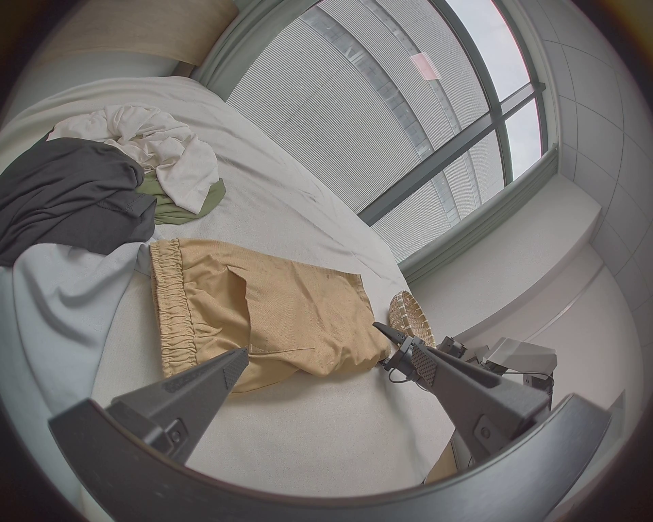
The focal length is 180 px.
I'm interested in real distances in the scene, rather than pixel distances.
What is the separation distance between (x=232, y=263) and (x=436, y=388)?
0.781ft

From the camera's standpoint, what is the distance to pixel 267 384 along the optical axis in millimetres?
167

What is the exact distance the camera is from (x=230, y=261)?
211mm

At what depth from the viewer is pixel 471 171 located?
3.851 ft

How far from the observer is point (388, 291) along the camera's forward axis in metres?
0.762

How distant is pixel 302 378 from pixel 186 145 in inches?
17.06

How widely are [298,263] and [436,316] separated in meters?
1.904

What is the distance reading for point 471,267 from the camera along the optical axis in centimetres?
157.3

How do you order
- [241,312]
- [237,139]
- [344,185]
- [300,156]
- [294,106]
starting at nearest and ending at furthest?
[241,312] < [237,139] < [294,106] < [300,156] < [344,185]

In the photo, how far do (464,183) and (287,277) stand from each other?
1.781m

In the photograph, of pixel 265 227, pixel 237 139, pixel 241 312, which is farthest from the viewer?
pixel 237 139

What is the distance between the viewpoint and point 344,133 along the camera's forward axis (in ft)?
3.314

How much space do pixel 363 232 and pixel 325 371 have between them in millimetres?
926

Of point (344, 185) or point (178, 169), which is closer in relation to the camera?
point (178, 169)

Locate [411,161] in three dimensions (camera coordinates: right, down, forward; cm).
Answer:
(68.5, -79.8, 120.0)

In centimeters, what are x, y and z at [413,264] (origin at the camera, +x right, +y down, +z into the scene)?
(91.7, 3.8, 173.4)

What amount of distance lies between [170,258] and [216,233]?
0.125 metres

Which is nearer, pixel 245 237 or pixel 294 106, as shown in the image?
pixel 245 237

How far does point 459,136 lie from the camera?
1.018 meters

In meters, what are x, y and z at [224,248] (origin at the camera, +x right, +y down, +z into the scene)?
(-0.142, -0.018, 0.224)

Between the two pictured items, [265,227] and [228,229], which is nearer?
[228,229]

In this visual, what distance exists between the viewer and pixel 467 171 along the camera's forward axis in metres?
1.176

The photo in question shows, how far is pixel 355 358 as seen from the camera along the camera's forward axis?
26.8 centimetres
